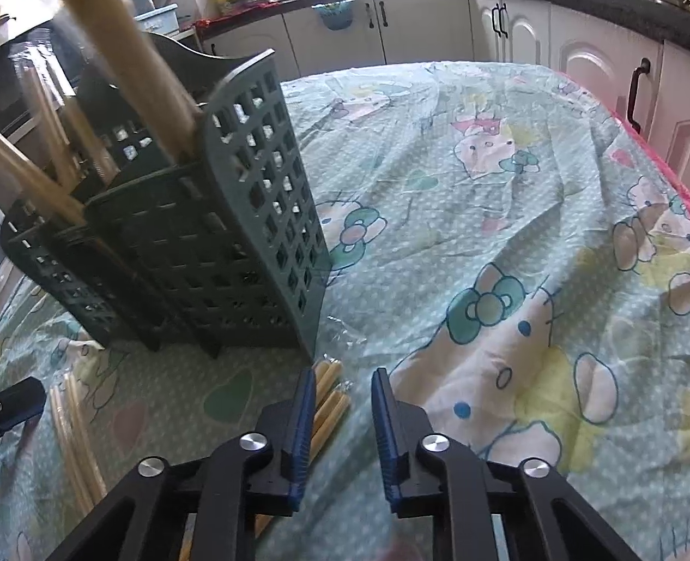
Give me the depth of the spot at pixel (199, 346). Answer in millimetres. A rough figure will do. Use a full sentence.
From the lens, the spot at pixel (199, 346) is about 176 millimetres away.
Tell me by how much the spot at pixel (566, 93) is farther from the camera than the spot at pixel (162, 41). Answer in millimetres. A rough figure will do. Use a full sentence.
The camera's distance to the spot at pixel (566, 93) is greater than its distance to the spot at pixel (162, 41) by 195 millimetres.
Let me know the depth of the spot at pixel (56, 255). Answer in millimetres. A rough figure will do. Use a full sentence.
The depth of the spot at pixel (56, 255) is 117 millimetres.
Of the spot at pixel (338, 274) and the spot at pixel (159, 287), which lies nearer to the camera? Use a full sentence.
From the camera's viewpoint, the closer of the spot at pixel (338, 274) and the spot at pixel (159, 287) is the spot at pixel (159, 287).
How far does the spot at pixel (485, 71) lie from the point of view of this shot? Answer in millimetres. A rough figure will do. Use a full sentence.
The scene depth at the spot at pixel (485, 71) is 378 millimetres.
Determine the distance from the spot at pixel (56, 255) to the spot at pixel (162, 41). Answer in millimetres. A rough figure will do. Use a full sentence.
The distance separating the spot at pixel (56, 255) and the spot at pixel (162, 41) is roughly 112 millimetres.
